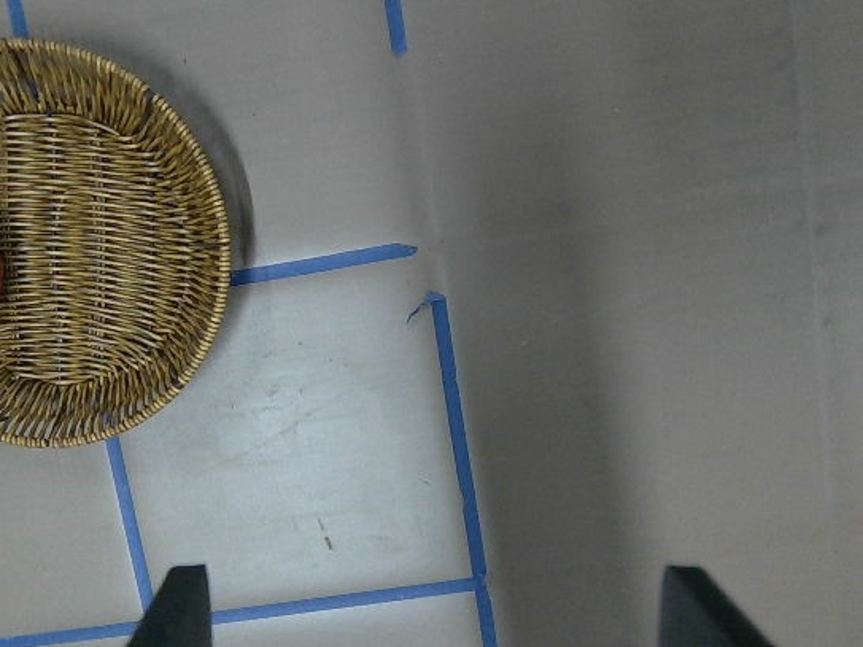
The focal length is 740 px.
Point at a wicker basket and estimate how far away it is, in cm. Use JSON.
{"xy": [30, 139], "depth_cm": 46.9}
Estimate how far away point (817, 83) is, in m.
0.448
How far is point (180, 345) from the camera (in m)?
0.470
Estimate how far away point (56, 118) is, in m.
0.466
